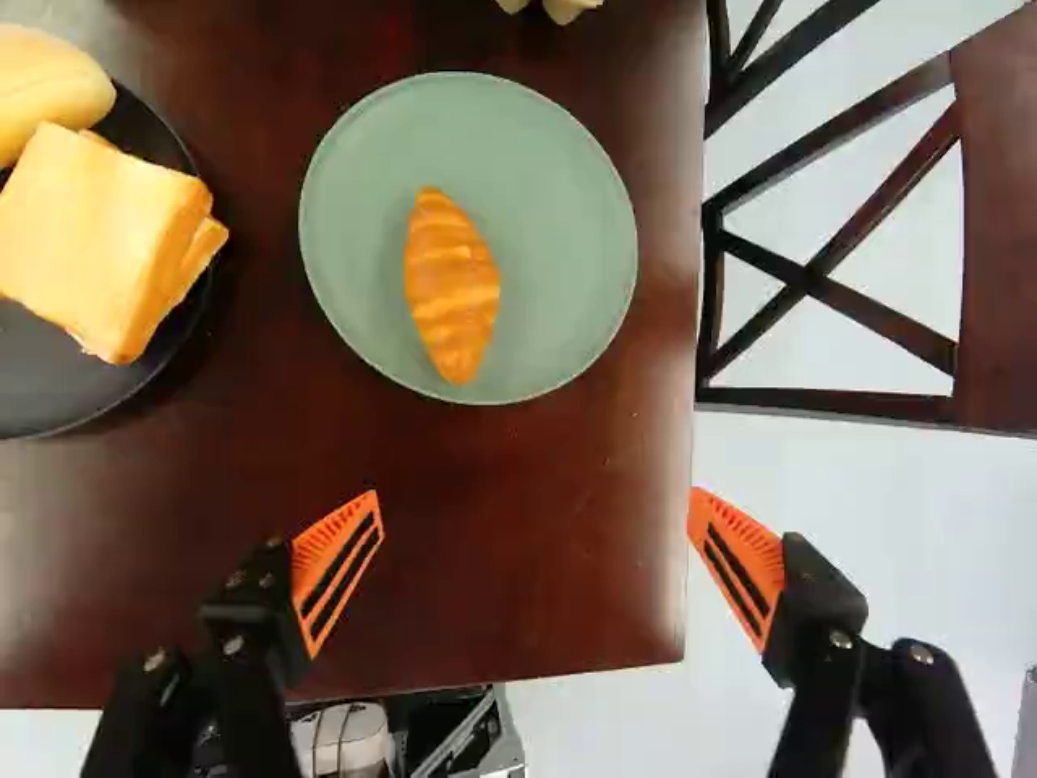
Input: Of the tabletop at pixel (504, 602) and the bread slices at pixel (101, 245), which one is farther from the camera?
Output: tabletop
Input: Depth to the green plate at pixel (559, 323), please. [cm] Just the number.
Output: 31.6
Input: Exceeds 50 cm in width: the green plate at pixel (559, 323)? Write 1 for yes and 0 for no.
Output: 0
